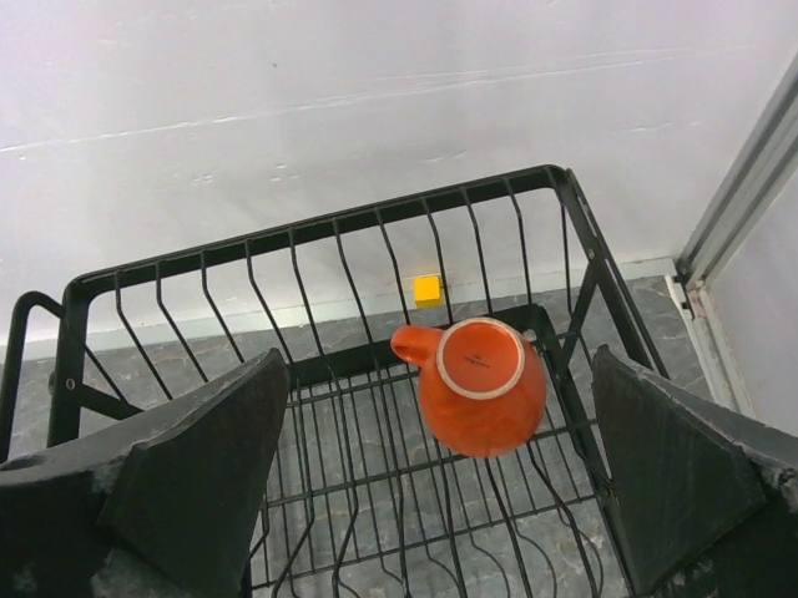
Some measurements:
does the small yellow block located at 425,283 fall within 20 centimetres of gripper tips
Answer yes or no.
no

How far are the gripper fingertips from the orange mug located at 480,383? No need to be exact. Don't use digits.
nine centimetres

